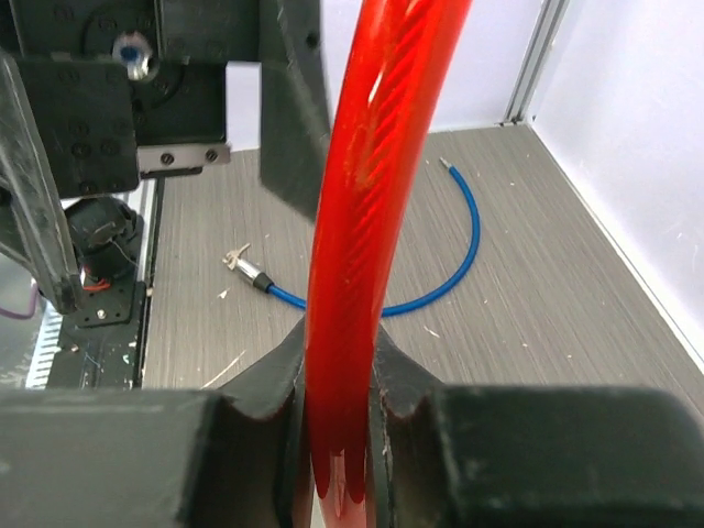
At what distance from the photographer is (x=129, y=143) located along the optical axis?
0.171 metres

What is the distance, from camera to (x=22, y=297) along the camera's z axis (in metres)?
0.600

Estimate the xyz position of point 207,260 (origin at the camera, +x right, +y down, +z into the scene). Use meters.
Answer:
(-0.208, -0.013, 0.647)

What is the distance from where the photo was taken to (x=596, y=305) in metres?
0.608

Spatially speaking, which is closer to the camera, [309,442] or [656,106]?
[309,442]

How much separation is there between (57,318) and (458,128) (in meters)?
0.759

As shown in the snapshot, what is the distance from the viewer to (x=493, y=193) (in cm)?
74.4

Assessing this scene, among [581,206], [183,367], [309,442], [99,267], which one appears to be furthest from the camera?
[581,206]

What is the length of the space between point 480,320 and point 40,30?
1.803 ft

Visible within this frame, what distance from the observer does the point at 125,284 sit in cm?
60.5

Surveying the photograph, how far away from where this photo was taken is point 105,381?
530 mm

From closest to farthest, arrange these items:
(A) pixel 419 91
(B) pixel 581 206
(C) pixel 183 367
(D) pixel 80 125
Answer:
(A) pixel 419 91 < (D) pixel 80 125 < (C) pixel 183 367 < (B) pixel 581 206

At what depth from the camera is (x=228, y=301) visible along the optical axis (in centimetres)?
60.4

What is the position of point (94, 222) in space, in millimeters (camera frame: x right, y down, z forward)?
(-310, -57, 527)

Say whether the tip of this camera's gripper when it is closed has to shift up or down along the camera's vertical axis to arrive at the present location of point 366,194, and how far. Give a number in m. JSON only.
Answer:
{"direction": "up", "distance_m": 0.029}

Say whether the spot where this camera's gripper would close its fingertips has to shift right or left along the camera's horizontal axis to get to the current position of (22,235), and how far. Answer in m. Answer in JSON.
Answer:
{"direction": "left", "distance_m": 0.096}

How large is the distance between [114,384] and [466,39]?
0.791 metres

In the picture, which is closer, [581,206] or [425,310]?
[425,310]

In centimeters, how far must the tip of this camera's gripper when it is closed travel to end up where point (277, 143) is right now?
8.2

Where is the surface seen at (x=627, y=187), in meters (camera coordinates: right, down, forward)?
(0.434, -0.125, 0.659)

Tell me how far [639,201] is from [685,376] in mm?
257

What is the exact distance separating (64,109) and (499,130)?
83.8 cm

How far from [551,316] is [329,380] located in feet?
1.947

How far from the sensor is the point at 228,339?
0.569 meters

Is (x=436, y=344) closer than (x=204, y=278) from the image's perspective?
Yes

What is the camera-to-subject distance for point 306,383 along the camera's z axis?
0.283 feet

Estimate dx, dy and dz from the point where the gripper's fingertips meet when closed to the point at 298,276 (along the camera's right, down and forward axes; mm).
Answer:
(-67, -7, 483)
